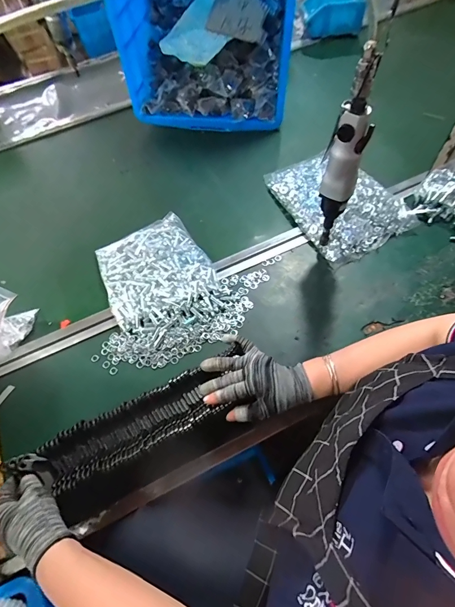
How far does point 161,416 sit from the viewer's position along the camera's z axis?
1.595 feet

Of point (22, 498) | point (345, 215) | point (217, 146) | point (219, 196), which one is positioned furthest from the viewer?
point (217, 146)

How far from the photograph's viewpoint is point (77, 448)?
470 millimetres

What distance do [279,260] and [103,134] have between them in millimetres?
587

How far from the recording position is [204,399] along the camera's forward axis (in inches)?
18.99

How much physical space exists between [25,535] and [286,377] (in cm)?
37.1

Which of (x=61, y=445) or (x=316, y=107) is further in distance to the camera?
(x=316, y=107)

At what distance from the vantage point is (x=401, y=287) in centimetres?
60.8

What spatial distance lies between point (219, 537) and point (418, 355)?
374mm

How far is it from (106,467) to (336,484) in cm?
31.9

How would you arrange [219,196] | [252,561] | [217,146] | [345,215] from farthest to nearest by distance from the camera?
1. [217,146]
2. [219,196]
3. [345,215]
4. [252,561]

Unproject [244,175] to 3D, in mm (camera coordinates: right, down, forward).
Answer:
(39, -302, 777)

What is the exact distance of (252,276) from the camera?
2.080ft

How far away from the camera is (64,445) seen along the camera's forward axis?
1.538ft

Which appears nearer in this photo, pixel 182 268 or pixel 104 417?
pixel 104 417

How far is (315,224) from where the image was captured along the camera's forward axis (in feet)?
2.13

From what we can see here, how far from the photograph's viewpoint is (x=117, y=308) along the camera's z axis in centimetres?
60.0

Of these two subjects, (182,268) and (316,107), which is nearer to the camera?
(182,268)

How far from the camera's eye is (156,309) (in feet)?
1.93

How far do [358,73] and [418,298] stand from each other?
383 mm

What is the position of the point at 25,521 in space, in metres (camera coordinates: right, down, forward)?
(-0.240, 0.259, 0.391)

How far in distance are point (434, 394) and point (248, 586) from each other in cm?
37.1

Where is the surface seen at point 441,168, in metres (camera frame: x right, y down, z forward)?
(0.425, -0.268, 0.653)
